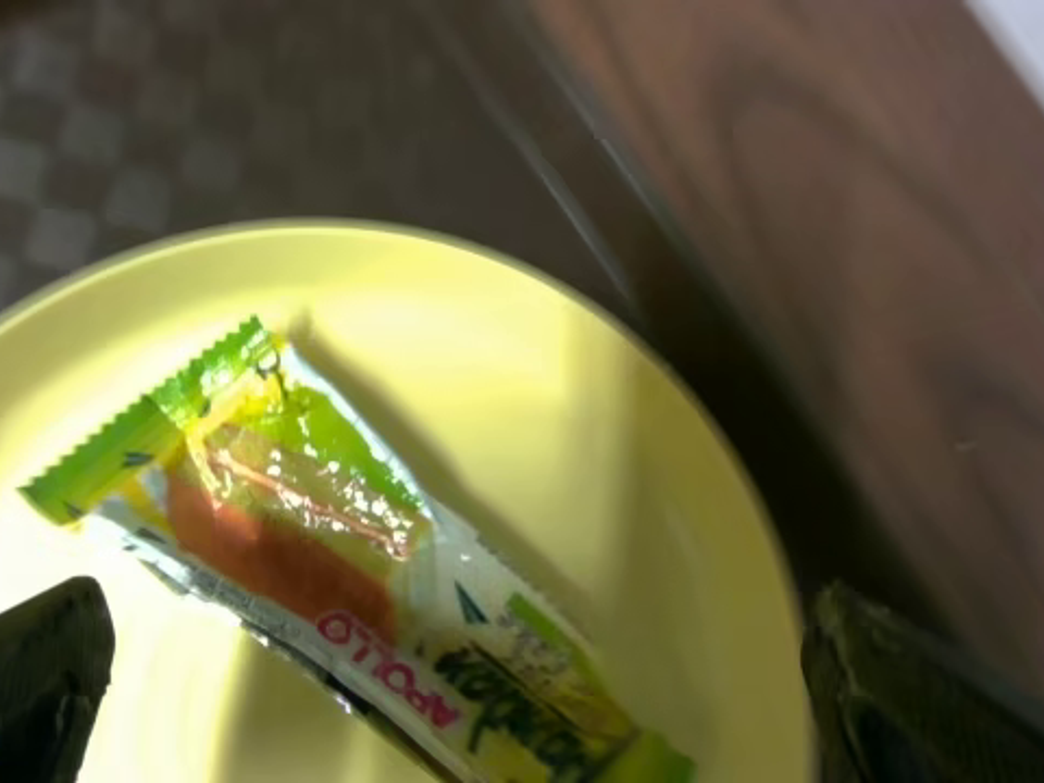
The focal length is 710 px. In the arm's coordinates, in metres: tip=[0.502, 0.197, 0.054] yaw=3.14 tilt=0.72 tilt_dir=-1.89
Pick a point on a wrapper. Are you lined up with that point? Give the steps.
Wrapper: at (240, 479)
Where the gripper would land if lowered straight down: (392, 624)
Gap right in the picture ≈ -0.029 m
Gap up in the picture ≈ 0.026 m
Picture right, in the arm's axes = (cos(yaw), sin(yaw)) = (cos(3.14), sin(3.14)) = (-1.000, 0.002)
Picture up, in the arm's axes = (-sin(yaw), cos(yaw)) = (-0.002, -1.000)
Move = gap right * picture right + gap up * picture up = -0.029 * (-1.000, 0.002) + 0.026 * (-0.002, -1.000) = (0.029, -0.026) m
Goal = tip + move = (0.502, 0.197) + (0.029, -0.026) = (0.531, 0.171) m
Distance to move = sqrt(0.029^2 + (-0.026)^2) = 0.039 m
Lined up (within 0.02 m)? 0.039 >= 0.02, so no
